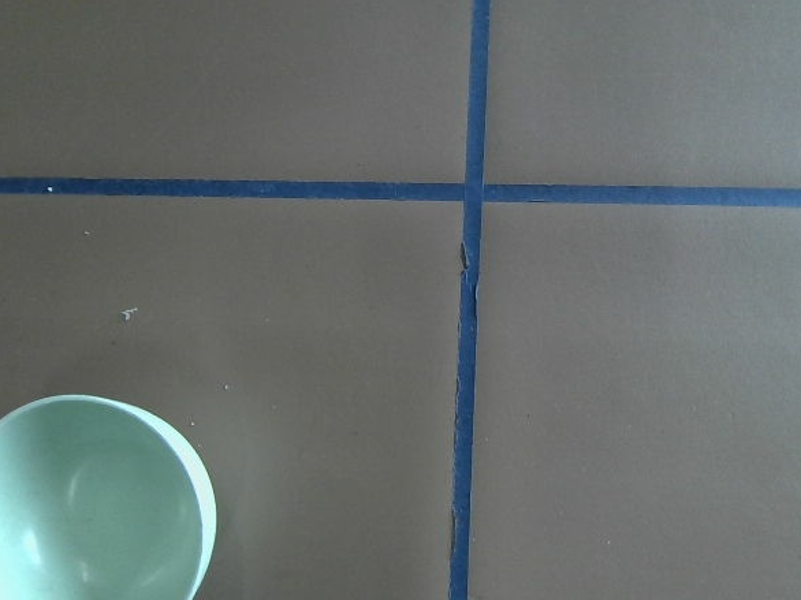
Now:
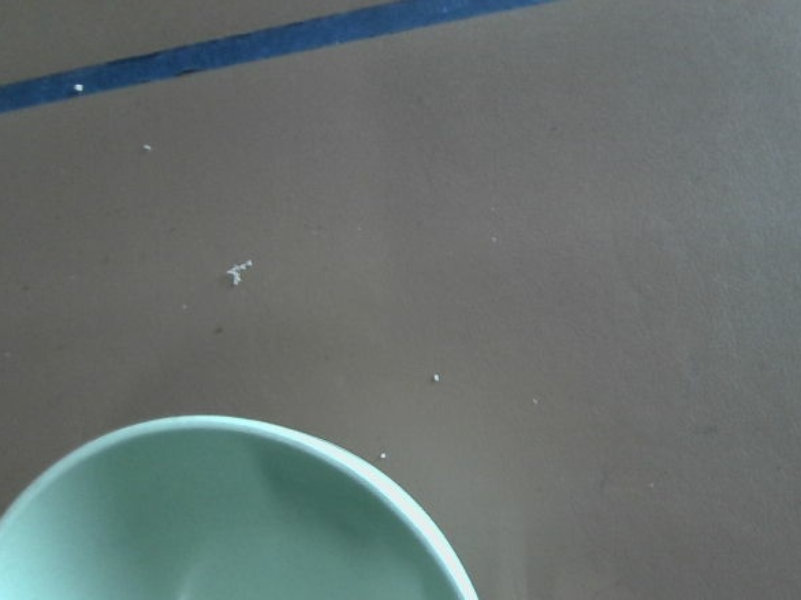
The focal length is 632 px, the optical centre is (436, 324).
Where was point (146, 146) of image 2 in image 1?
[86, 232]
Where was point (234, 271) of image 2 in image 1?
[126, 312]
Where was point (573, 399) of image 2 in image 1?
[292, 408]
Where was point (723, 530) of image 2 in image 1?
[352, 482]
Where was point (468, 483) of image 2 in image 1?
[233, 443]
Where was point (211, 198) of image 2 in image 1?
[119, 269]
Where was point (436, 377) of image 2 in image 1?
[226, 387]
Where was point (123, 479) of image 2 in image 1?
[50, 418]
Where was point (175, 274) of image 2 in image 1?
[93, 307]
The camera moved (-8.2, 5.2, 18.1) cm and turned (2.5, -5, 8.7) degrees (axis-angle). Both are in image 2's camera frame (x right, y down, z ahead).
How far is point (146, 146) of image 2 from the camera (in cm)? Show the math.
In image 1: (86, 232)
Lens distortion: small
Without the rotation = (86, 232) rotated by (-2.5, 5, -8.7) degrees = (149, 311)
Shift in y = 311 - 146 = 165 px
Pixels from centre = 311 - 324 = -13 px
Depth = (focal length * move down - pixels from centre * move ahead) / shift = (632 * 5.2 - (-13) * 18.1) / 165 = (3286.4 - (-235.3)) / 165 = 3521.7 / 165 = 21.3 cm
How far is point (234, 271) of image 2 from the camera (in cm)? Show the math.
In image 1: (126, 312)
Lens distortion: small
Without the rotation = (126, 312) rotated by (-2.5, 5, -8.7) degrees = (195, 381)
Shift in y = 381 - 271 = 110 px
Pixels from centre = 381 - 324 = 57 px
Depth = (focal length * move down - pixels from centre * move ahead) / shift = (632 * 5.2 - 57 * 18.1) / 110 = (3286.4 - 1031.7) / 110 = 2254.7 / 110 = 20.5 cm
